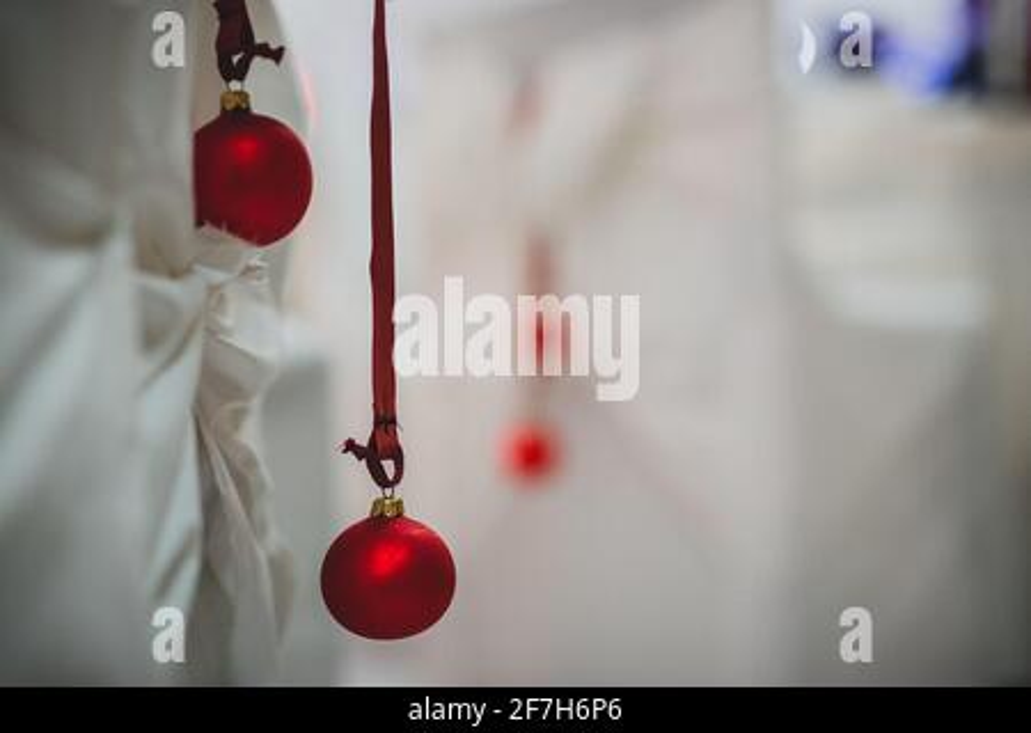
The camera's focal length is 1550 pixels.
Along the viewing direction, how far away is the spot at (266, 81)? Measure in centimeters.
68

Tell me the distance from the viewpoint to the ornament hanger loop at (381, 454). Measure in centimeters.
69

distance camera the red christmas ball at (250, 175)
Measure in centimeters.
65

Estimate the distance from the camera to the spot at (46, 40). Measure in centimeters.
62

How far from the red christmas ball at (250, 175) is the spot at (237, 193)? Measure in centimeters.
1

Estimate the distance from the camera to the spot at (237, 193). Measure in centimeters.
65

How far is the spot at (14, 147) from the ornament hanger loop at (381, 454)? Measure in centimeters.
20

Does the spot at (14, 147) sit beyond the 40cm mark from the camera? True or false?
True.

